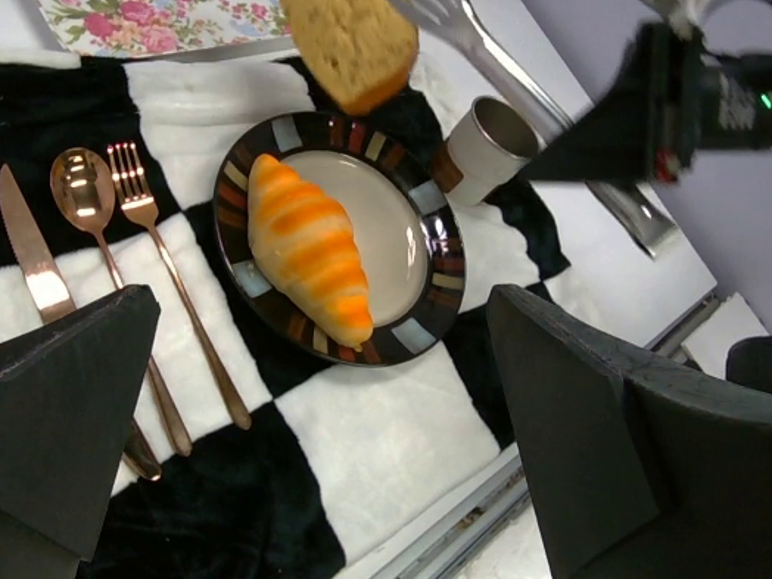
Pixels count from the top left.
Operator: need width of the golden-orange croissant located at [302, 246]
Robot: 7.2 centimeters
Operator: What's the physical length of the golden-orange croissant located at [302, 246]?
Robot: 11.7 centimeters
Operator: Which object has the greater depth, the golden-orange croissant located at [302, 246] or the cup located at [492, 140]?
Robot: the cup
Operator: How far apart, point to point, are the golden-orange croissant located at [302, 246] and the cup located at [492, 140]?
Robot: 24.9 centimeters
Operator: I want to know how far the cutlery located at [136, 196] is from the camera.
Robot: 40.1 centimeters
